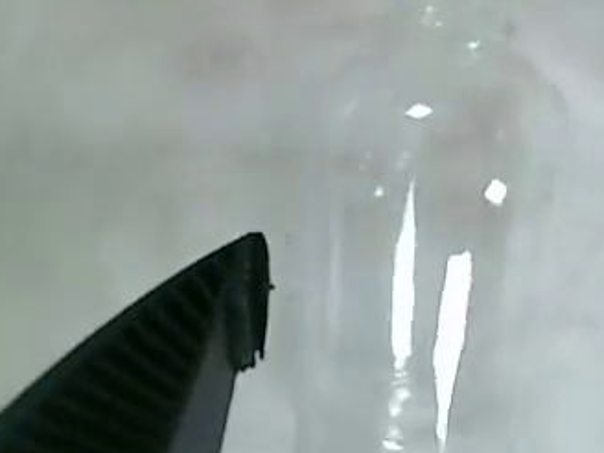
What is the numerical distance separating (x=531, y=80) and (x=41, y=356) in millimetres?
114

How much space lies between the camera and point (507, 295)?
17.1cm

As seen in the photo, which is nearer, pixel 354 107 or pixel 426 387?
pixel 354 107

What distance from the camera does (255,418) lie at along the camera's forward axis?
18.9cm

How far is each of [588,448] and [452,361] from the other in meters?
0.04

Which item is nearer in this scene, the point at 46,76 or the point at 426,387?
the point at 46,76

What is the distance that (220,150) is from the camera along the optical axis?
15.8cm

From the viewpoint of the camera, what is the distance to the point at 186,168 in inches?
6.28

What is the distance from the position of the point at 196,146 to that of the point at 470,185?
0.175ft

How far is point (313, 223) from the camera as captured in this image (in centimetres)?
16.5

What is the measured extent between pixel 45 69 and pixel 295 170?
0.163 feet

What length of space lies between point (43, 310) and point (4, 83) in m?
0.05

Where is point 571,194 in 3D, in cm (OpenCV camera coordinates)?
(5.2, -0.6, 16.0)

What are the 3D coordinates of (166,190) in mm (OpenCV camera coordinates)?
(-26, -7, 161)

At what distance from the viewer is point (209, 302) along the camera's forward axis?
120 mm

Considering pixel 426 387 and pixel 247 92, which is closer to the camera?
pixel 247 92

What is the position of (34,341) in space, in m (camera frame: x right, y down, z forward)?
(-0.055, 0.023, 0.176)

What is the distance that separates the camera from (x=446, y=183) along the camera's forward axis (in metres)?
0.16

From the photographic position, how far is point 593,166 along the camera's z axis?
157 millimetres

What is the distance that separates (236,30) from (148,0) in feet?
0.05

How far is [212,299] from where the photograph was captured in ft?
0.40
